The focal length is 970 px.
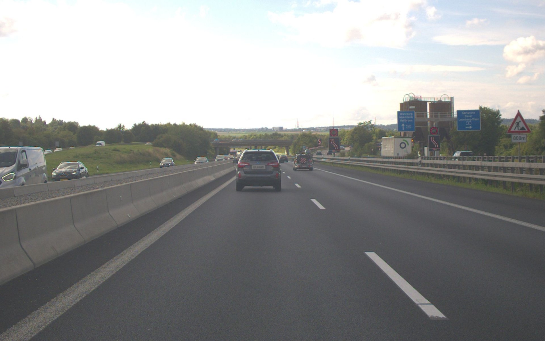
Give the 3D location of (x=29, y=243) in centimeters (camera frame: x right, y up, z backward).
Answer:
(-312, -99, -1260)

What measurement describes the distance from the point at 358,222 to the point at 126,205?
5.08 metres

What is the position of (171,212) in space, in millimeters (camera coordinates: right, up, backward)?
(-2504, -1145, -24572)

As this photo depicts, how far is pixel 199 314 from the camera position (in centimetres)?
916

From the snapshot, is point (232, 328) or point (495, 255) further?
point (495, 255)

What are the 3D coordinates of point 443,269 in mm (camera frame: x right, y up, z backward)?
(2286, -1346, -12837)

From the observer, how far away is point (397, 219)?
22.3 meters

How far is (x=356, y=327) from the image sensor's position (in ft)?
28.3

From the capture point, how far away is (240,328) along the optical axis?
8.47 m

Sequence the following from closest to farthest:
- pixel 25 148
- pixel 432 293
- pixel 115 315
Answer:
pixel 115 315 < pixel 432 293 < pixel 25 148

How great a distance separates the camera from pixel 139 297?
1035cm

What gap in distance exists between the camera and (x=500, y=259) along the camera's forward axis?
46.2ft

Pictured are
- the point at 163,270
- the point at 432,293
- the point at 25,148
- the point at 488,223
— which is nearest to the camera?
the point at 432,293

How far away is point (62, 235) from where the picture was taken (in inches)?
569

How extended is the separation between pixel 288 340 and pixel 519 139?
3924 cm

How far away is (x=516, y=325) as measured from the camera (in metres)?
8.79

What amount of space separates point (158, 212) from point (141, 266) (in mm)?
11337

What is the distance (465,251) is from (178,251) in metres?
4.47

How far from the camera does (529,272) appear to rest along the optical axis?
12.3 metres

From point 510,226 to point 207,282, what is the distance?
33.1 ft

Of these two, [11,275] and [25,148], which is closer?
[11,275]

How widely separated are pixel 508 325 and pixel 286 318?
2.01 meters

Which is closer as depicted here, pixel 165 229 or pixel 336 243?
pixel 336 243
